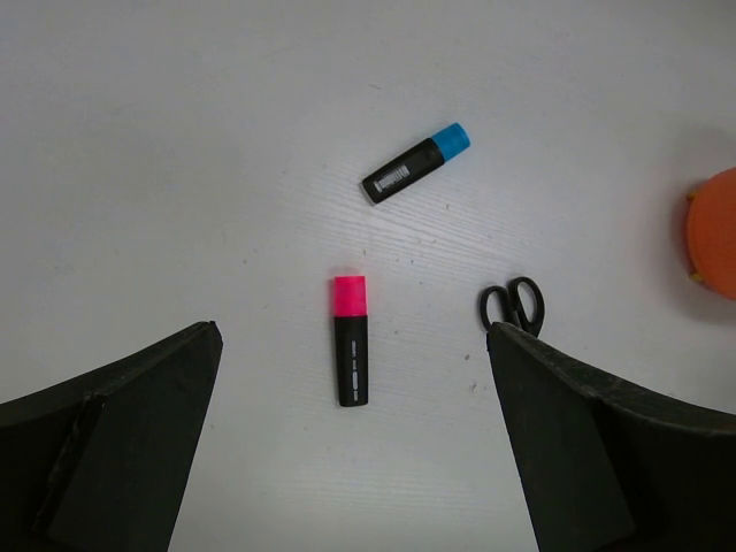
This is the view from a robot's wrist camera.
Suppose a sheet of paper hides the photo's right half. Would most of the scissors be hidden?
yes
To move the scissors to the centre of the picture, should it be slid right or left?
left
